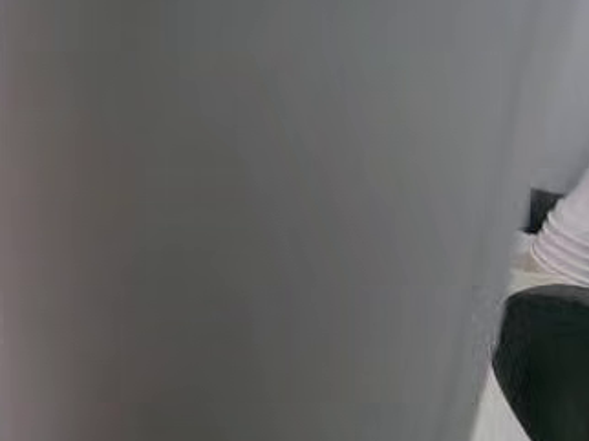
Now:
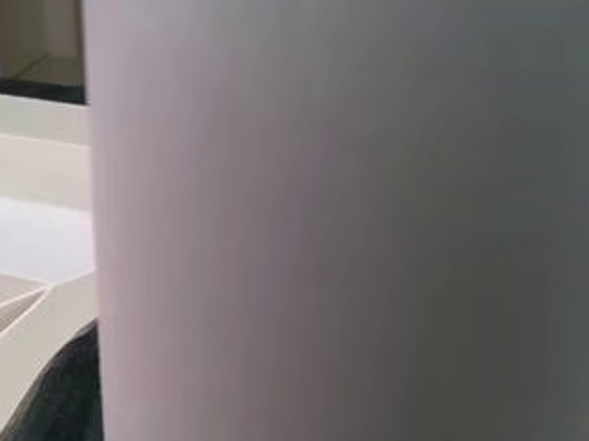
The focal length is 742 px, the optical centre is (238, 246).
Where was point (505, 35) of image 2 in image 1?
out of view
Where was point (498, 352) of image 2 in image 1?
out of view
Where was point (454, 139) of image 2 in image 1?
out of view
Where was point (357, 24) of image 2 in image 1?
out of view
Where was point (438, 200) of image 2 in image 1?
out of view
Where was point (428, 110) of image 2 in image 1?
out of view
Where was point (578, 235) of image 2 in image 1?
out of view
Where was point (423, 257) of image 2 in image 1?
out of view
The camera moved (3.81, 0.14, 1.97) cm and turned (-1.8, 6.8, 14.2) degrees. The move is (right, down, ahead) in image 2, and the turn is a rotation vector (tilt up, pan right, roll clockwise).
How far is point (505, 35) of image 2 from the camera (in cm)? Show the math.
Same point in image 1: out of view, so can't triangulate
Depth by eye ~ 4.3 cm
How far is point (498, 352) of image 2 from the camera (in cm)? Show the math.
Same point in image 1: out of view, so can't triangulate
Depth by eye ~ 5.0 cm
